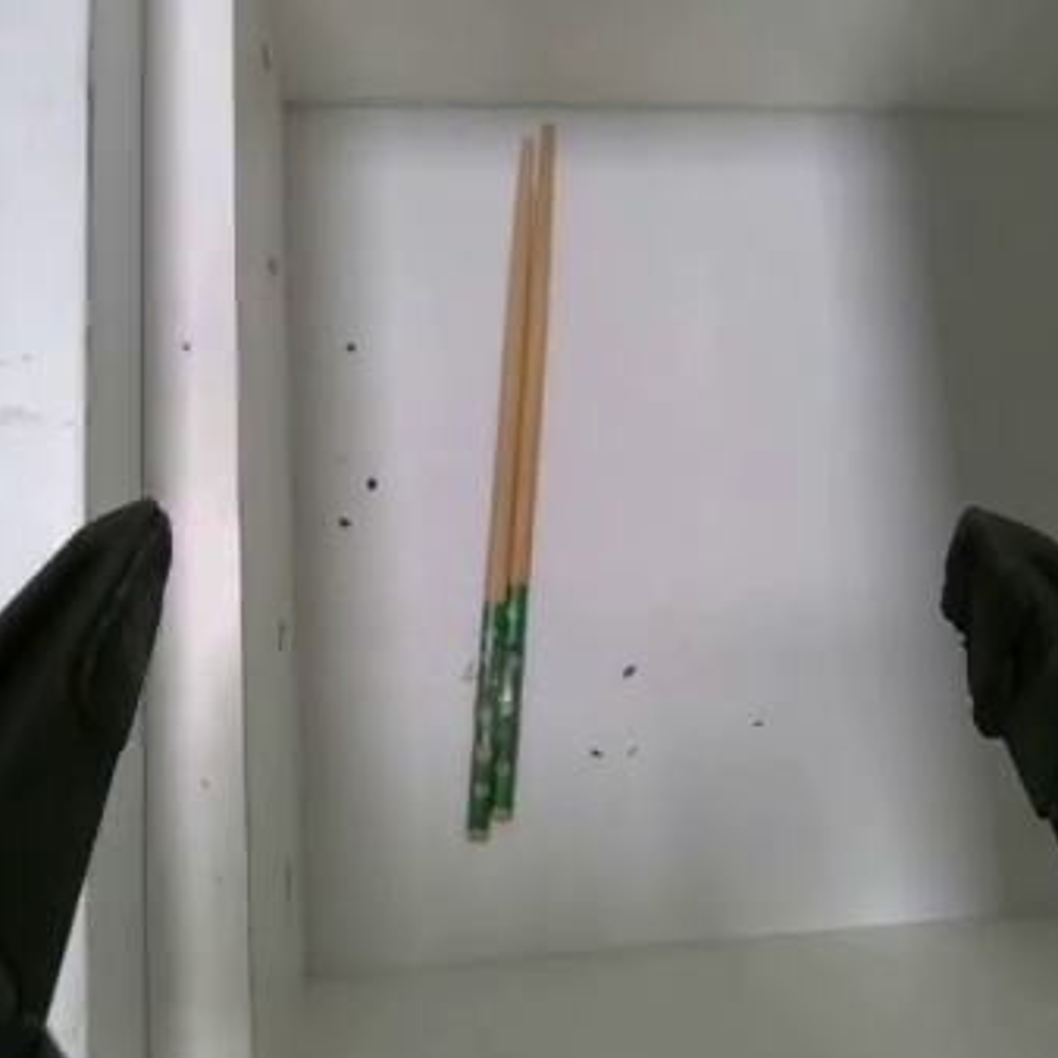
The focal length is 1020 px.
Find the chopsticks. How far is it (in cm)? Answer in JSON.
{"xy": [514, 471], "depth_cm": 34.2}
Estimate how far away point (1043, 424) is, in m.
0.353
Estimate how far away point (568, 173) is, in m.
0.356
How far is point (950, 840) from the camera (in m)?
0.327
